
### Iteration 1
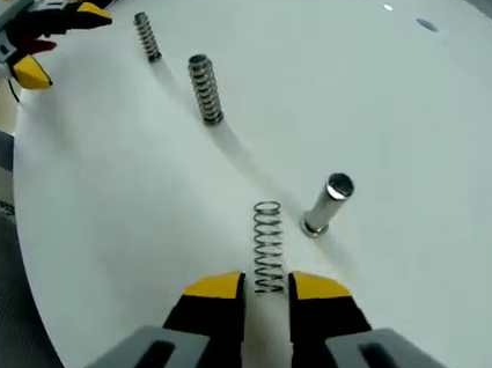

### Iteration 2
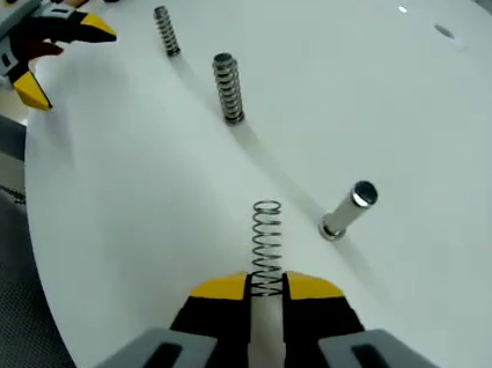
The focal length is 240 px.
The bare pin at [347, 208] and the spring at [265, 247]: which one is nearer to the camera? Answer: the bare pin
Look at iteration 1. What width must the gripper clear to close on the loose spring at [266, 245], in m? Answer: 0.016m
